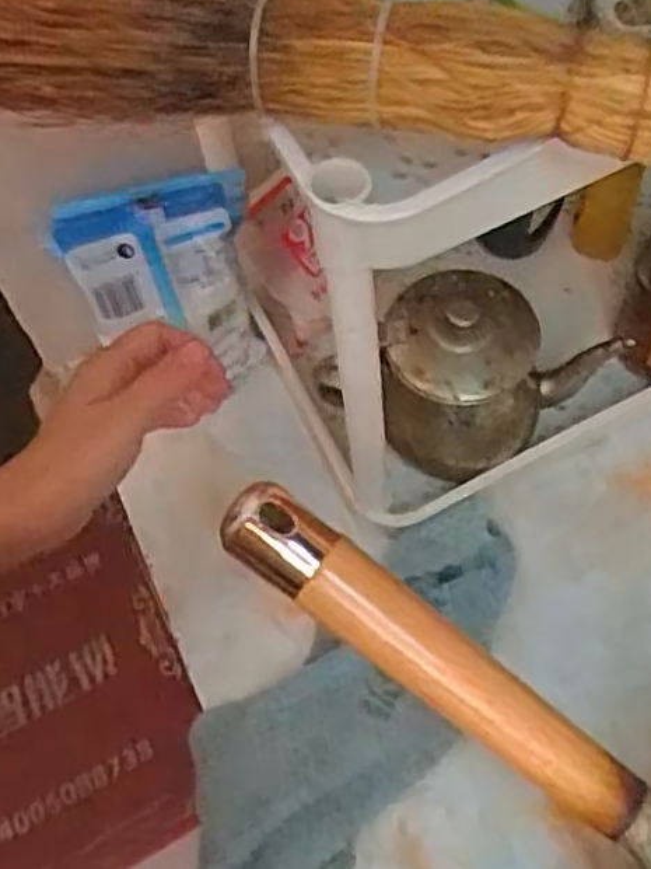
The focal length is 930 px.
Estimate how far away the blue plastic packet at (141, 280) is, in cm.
55.6
